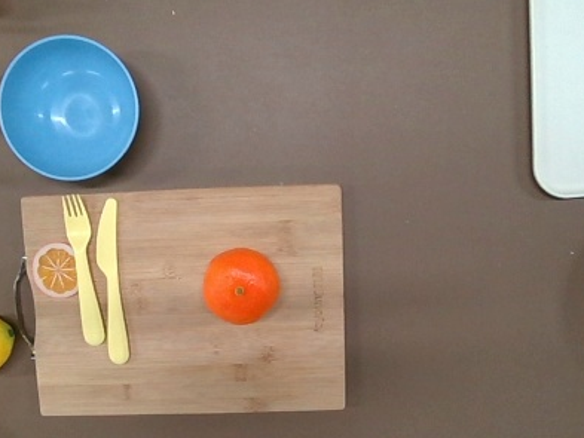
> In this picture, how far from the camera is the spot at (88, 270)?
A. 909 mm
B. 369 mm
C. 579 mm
C. 579 mm
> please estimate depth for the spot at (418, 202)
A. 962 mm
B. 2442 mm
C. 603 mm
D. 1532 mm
C. 603 mm
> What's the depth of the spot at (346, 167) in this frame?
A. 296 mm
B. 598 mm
B. 598 mm
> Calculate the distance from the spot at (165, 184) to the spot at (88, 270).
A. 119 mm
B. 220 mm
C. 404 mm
A. 119 mm
